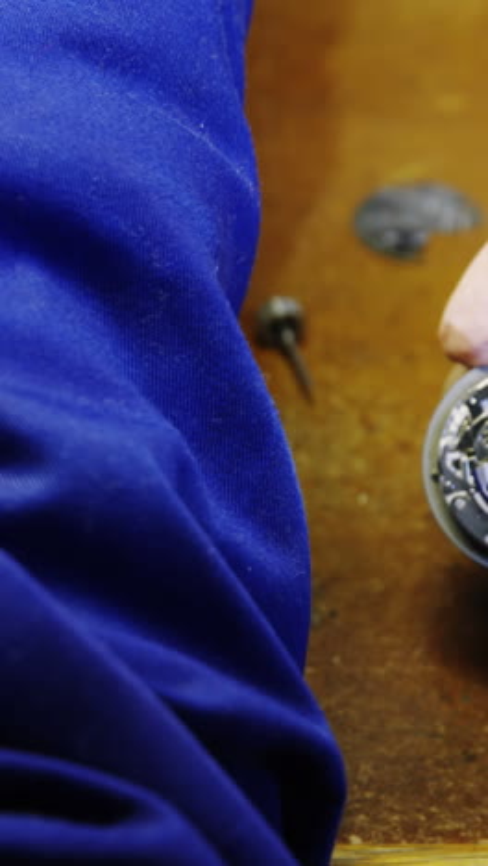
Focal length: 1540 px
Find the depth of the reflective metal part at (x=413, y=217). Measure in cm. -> 31.6
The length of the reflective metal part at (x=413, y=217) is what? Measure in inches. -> 1.0
